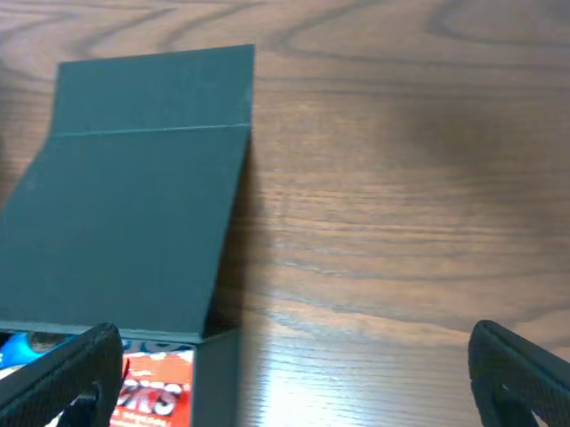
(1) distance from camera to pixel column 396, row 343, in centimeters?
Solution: approximately 28.0 cm
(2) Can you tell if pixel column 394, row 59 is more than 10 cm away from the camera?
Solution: yes
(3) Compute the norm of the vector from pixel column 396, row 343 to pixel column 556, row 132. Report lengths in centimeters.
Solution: approximately 19.8 cm
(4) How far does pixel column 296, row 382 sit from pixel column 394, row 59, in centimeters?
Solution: approximately 26.9 cm
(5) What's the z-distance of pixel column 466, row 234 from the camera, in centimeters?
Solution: approximately 28.3 cm
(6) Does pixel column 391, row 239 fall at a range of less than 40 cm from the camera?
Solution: yes
